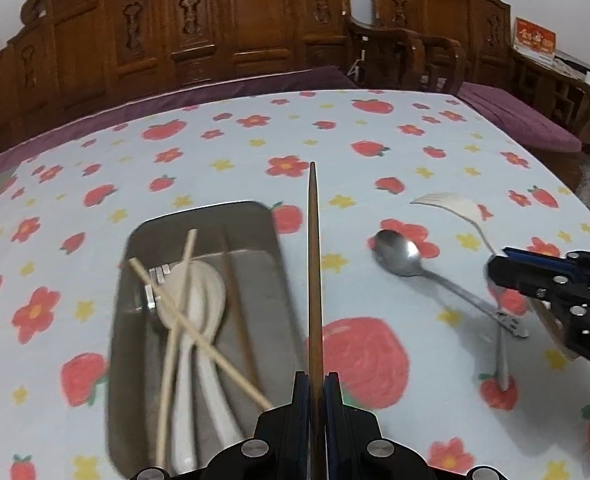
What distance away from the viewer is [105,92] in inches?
42.89

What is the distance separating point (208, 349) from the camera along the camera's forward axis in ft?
0.699

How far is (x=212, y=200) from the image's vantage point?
380 millimetres

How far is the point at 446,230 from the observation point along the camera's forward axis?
1.102ft

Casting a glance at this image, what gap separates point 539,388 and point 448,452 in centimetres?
10.2

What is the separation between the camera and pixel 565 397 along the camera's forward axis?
0.188 m

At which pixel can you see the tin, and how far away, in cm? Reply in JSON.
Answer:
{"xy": [203, 211], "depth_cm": 27.9}

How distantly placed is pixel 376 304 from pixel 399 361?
0.054m

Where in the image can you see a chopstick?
(313, 277)

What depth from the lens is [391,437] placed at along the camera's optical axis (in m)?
0.185

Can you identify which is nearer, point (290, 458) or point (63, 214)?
point (290, 458)

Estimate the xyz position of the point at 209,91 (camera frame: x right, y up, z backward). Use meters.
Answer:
(-0.295, 0.517, -1.059)

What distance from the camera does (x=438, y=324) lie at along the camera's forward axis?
0.822 feet

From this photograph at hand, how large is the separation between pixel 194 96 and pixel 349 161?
819 mm

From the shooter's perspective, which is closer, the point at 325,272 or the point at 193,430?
the point at 193,430

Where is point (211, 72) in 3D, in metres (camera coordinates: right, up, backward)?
(-0.320, 0.647, -1.151)

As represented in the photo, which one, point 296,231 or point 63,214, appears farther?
point 63,214

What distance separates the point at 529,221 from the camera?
1.167ft

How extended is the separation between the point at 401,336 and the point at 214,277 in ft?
0.498
